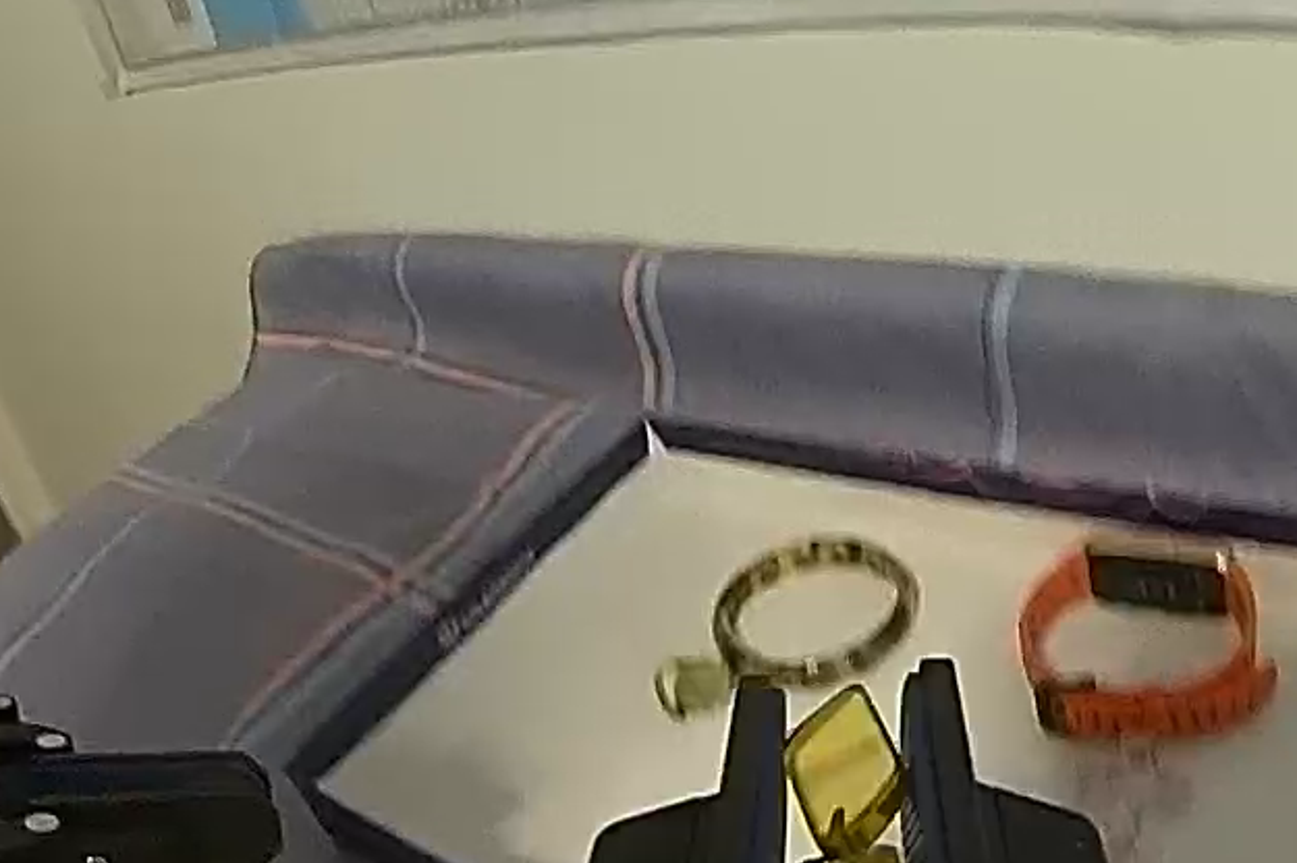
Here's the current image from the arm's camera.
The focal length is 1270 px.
Quick one: depth of the orange watch in cm? Tell me briefly. 34.4 centimeters, roughly.
Would you mind estimating how wide the orange watch is in cm? Tell me briefly. Maybe 6.7 centimeters.
